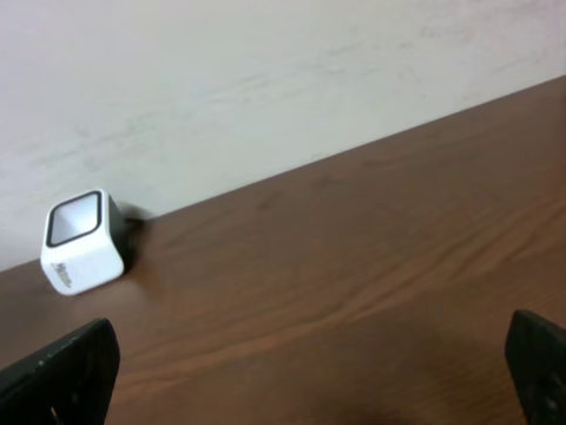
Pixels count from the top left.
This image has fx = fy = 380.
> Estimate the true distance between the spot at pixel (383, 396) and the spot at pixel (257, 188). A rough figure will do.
distance from the spot at pixel (383, 396) to the spot at pixel (257, 188) is roughly 39 centimeters
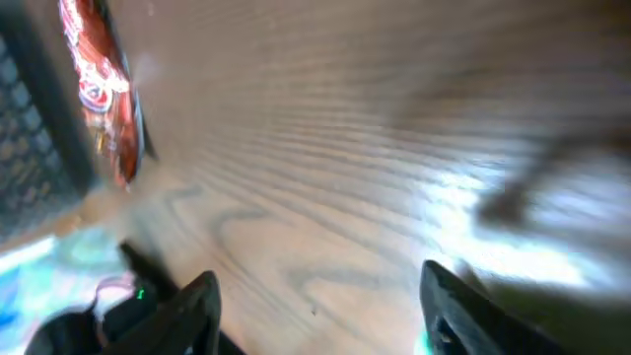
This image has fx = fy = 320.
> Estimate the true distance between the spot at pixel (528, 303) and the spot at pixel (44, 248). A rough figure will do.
distance from the spot at pixel (528, 303) to the spot at pixel (44, 248) is roughly 110 centimeters
